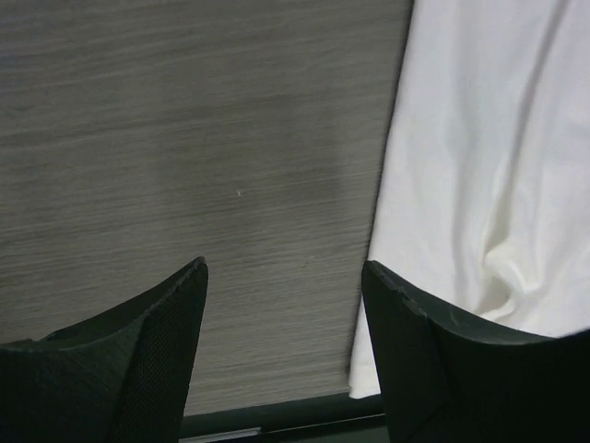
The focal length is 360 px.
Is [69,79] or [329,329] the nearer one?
[69,79]

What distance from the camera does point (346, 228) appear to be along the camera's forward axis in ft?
0.85

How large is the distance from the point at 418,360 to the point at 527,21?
248 millimetres

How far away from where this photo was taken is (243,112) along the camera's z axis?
236 millimetres

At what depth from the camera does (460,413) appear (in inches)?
2.72

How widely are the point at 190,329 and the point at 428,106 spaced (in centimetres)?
20.7

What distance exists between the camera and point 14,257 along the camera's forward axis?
0.25 m

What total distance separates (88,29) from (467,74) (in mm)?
242

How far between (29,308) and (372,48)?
29.9 cm

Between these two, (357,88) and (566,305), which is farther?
(566,305)

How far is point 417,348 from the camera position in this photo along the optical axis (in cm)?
8.8

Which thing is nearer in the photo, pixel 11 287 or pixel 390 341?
pixel 390 341

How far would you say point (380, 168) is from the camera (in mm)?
251

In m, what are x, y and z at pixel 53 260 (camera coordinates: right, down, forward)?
(-0.170, 0.026, 0.251)

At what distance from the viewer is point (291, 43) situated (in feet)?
0.75

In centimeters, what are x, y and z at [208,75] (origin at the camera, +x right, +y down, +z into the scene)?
(-5.5, -9.4, 22.9)

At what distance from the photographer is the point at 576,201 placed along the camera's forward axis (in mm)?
266
